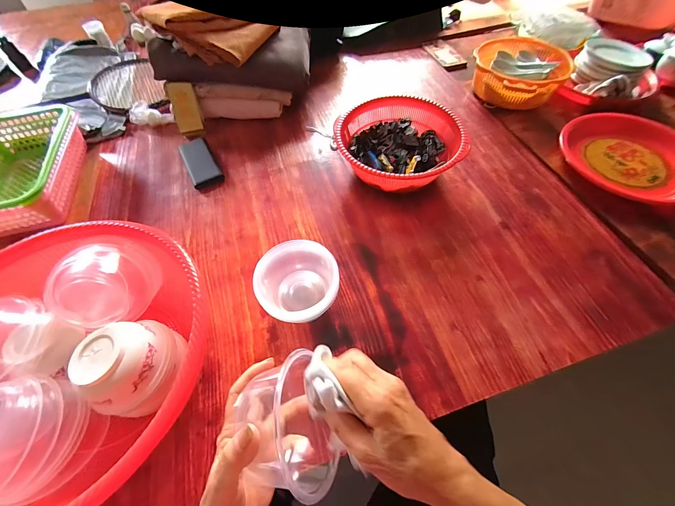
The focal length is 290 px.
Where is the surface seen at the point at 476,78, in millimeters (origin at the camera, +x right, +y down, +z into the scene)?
(357, -446, 750)

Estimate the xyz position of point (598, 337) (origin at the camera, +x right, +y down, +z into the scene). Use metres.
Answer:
(0.378, 0.122, 0.424)

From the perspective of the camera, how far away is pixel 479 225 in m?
0.528

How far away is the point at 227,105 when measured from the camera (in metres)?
0.705

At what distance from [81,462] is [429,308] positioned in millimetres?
481

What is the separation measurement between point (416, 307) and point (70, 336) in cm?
47.5

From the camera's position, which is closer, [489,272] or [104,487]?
[104,487]

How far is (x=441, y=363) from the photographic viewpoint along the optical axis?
41.2 centimetres

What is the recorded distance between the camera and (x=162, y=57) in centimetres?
63.0

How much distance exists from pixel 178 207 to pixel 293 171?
0.791 ft

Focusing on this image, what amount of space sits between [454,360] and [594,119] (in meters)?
0.586

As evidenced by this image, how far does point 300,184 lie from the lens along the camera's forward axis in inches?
23.68

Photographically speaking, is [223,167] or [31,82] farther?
[31,82]

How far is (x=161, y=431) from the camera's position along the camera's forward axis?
11.23 inches

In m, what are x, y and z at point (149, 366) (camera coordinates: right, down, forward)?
(-0.226, 0.136, 0.351)

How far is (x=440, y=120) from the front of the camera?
0.583 metres

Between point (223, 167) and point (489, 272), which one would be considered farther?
point (223, 167)

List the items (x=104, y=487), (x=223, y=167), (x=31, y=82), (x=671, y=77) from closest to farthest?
(x=104, y=487) → (x=223, y=167) → (x=671, y=77) → (x=31, y=82)

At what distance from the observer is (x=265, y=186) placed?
1.984 ft

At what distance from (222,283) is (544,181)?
0.631 metres

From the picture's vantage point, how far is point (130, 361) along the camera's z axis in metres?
0.339

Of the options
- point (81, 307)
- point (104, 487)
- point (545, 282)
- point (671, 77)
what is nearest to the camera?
point (104, 487)

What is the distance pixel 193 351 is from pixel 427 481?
0.248m
